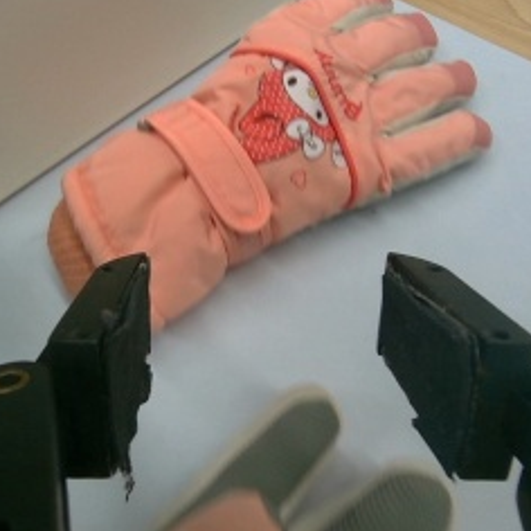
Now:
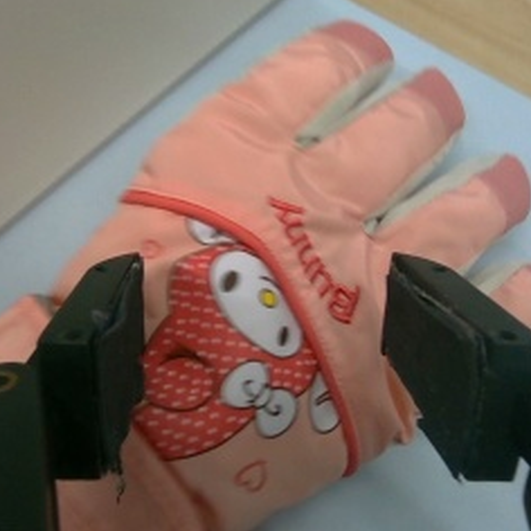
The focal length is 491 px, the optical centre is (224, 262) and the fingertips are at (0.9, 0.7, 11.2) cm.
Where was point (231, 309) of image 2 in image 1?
[292, 94]
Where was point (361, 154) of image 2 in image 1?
[366, 39]
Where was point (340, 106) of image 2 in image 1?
[356, 16]
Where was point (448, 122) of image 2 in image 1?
[424, 37]
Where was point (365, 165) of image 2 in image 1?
[368, 45]
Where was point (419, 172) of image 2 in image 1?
[402, 56]
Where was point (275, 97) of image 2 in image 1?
[320, 8]
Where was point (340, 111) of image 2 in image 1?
[356, 18]
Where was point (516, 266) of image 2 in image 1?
[457, 112]
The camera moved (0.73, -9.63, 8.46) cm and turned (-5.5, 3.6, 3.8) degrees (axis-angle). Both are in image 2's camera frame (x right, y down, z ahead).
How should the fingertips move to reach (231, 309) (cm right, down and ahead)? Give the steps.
Match in image 1: (292, 94)
Lens distortion: small
Without the rotation = (292, 94) rotated by (5.5, -3.6, -3.8) degrees = (250, 37)
Shift in y = 37 - 309 = -272 px
Pixels from centre = 37 - 262 = -225 px
Depth = (focal length * move down - pixels from centre * move ahead) / shift = (491 * (-9.63) - (-225) * 8.46) / (-272) = (-4728.33 - (-1903.5)) / (-272) = -2824.83 / (-272) = 10.4 cm
Right of the camera = (x - centre x) * depth / focal length = (231 - 224) * 10.4 / 491 = 0.1 cm
Down from the camera = (y - centre y) * depth / focal length = (309 - 262) * 10.4 / 491 = 1.0 cm
Offset = (right, down, depth) - fingertips = (0.1, 1.0, 10.4) - (0.9, 0.7, 11.2) = (-0.8, 0.3, -0.8) cm
Between the fingers? yes
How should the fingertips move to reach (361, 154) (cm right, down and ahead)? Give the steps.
Match in image 1: (366, 39)
Lens distortion: small
Without the rotation = (366, 39) rotated by (5.5, -3.6, -3.8) degrees = (322, -25)
Shift in y = -25 - 154 = -179 px
Pixels from centre = -25 - 262 = -287 px
Depth = (focal length * move down - pixels from centre * move ahead) / shift = (491 * (-9.63) - (-287) * 8.46) / (-179) = (-4728.33 - (-2428.02)) / (-179) = -2300.31 / (-179) = 12.9 cm
Right of the camera = (x - centre x) * depth / focal length = (361 - 224) * 12.9 / 491 = 3.6 cm
Down from the camera = (y - centre y) * depth / focal length = (154 - 262) * 12.9 / 491 = -2.8 cm
Offset = (right, down, depth) - fingertips = (3.6, -2.8, 12.9) - (0.9, 0.7, 11.2) = (2.7, -3.5, 1.7) cm
Between the fingers? no
